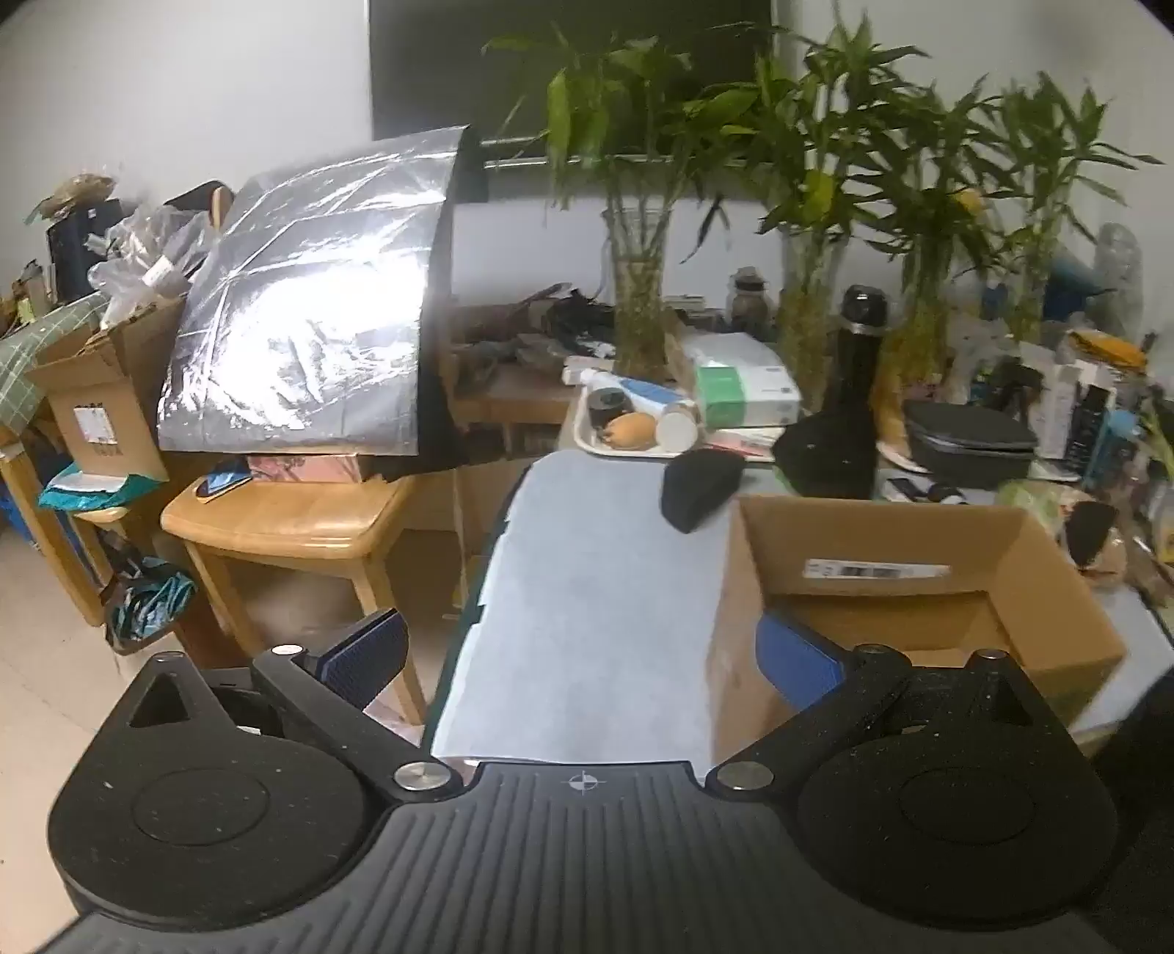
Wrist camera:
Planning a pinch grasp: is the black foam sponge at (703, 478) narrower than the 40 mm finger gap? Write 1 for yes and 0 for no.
0
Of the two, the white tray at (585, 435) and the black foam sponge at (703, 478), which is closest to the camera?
black foam sponge
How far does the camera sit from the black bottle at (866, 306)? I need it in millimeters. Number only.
570
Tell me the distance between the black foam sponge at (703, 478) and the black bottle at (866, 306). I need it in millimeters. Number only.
299
